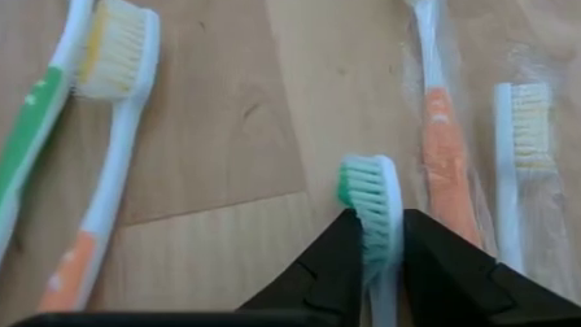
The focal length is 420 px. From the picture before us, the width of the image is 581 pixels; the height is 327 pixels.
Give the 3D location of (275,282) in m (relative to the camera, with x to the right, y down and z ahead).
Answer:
(-0.002, 0.019, 0.067)

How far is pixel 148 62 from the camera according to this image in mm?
143

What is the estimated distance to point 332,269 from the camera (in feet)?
0.232

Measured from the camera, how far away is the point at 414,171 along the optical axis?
0.125 m

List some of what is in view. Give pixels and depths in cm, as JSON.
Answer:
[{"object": "green-bristled toothbrush", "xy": [371, 196], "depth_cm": 11.1}]

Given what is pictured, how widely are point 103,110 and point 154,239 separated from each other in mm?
51

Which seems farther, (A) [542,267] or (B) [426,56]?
(B) [426,56]

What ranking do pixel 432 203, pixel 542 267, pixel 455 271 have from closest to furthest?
pixel 455 271
pixel 542 267
pixel 432 203

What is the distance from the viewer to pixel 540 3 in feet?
0.441

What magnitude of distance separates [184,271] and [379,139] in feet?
0.232

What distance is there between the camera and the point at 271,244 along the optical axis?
12.6cm

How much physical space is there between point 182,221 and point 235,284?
0.086ft

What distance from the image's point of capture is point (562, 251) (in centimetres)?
10.1

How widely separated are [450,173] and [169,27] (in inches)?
4.34

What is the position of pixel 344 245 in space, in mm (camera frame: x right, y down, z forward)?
(11, 16, 81)

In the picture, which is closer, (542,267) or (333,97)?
(542,267)

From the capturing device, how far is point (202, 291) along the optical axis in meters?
0.124

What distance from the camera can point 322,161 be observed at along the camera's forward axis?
0.131 metres
